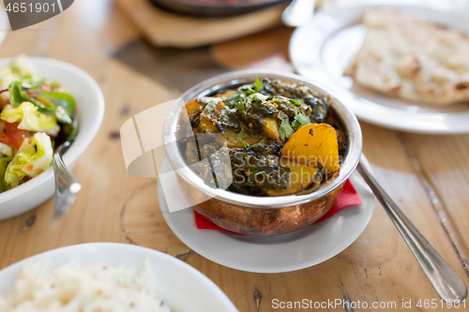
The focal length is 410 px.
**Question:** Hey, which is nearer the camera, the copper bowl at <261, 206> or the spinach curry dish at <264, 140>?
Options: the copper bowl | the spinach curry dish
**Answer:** the copper bowl

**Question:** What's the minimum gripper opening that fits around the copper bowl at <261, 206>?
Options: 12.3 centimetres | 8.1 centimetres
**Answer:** 12.3 centimetres

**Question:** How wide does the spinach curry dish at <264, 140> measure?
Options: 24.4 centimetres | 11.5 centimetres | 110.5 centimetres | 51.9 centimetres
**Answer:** 11.5 centimetres

